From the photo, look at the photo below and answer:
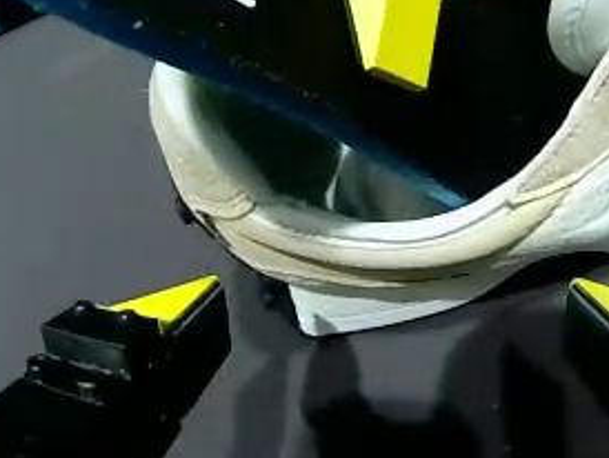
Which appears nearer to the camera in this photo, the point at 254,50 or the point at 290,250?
the point at 254,50

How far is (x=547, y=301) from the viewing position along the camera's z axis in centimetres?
16.9

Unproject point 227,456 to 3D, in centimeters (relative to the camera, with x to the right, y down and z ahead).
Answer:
(-3.8, 10.2, 19.1)

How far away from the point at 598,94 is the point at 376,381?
0.14m

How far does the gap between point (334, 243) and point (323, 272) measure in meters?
0.02

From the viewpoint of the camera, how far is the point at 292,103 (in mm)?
77

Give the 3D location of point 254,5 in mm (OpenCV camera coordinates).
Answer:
(-10, -36, 72)

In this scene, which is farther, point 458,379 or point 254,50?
point 458,379

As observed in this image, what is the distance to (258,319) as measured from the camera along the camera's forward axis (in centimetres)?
20.7

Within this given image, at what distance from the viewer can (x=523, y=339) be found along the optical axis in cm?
16.8

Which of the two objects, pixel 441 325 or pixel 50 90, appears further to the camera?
pixel 50 90

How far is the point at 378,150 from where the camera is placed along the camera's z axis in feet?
0.30

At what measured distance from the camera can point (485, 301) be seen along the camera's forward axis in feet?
0.58

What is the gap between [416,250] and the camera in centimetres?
11.1

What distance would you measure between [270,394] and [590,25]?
17.9 centimetres

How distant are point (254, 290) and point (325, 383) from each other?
52 millimetres

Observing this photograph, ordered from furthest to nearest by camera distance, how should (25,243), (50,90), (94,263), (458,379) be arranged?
(50,90)
(25,243)
(94,263)
(458,379)

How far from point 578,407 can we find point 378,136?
139 millimetres

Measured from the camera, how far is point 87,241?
25.5 cm

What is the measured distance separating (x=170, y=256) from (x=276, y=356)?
7.5 centimetres

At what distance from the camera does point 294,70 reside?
76 mm

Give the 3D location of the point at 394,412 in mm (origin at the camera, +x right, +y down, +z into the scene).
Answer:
(31, 74, 176)

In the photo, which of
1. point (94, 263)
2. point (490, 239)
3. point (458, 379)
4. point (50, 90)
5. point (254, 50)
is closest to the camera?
point (254, 50)
